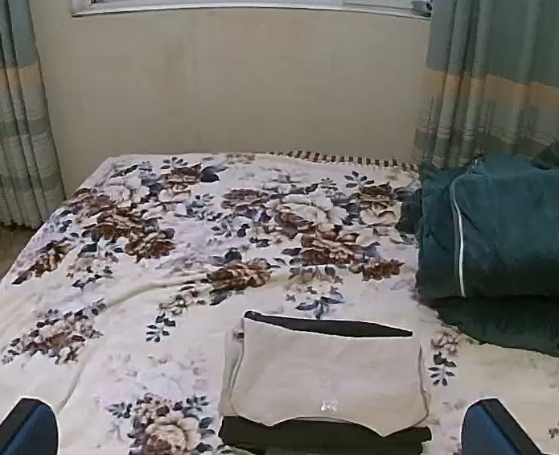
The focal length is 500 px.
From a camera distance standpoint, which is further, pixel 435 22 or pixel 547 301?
pixel 435 22

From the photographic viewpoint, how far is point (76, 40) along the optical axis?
176.1 cm

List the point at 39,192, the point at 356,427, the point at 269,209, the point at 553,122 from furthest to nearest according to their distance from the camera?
the point at 39,192, the point at 553,122, the point at 269,209, the point at 356,427

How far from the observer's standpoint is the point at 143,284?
1051 mm

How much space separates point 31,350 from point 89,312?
149 mm

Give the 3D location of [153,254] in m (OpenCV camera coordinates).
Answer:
(-0.297, 0.063, 1.143)

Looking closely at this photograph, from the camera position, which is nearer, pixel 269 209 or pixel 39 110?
pixel 269 209

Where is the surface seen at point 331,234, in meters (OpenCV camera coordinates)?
(0.131, 0.018, 1.241)

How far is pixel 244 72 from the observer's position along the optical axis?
176.0cm

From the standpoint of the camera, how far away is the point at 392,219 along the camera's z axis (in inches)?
51.41

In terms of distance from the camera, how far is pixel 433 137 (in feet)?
5.593

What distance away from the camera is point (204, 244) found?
3.889 feet

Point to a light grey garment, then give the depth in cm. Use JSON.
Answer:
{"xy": [330, 375], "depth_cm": 73.9}

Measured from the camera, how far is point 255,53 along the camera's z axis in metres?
1.728

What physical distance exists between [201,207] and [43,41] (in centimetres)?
112.5

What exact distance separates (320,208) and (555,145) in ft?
2.345

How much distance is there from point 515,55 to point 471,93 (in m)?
0.225

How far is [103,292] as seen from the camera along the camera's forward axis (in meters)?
1.025
